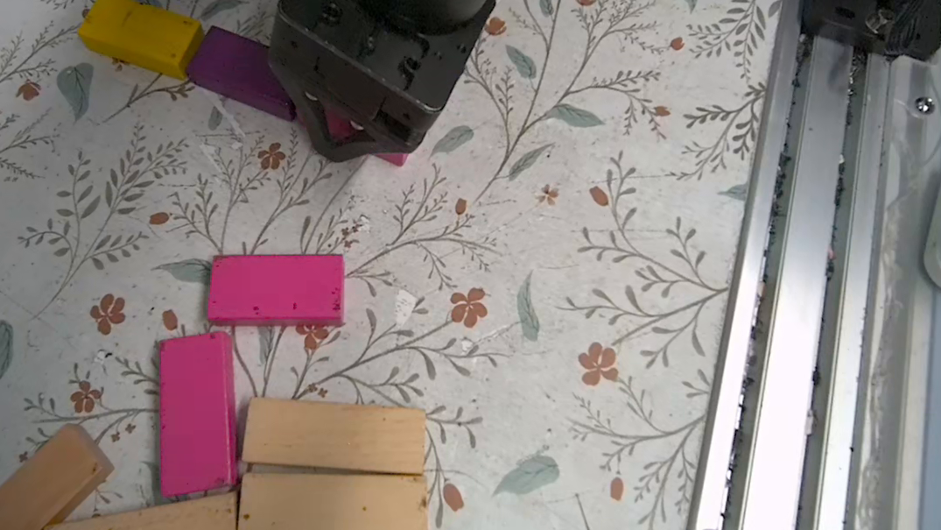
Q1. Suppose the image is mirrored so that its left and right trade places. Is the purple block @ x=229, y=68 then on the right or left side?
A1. right

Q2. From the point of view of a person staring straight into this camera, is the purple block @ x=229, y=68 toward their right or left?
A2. right

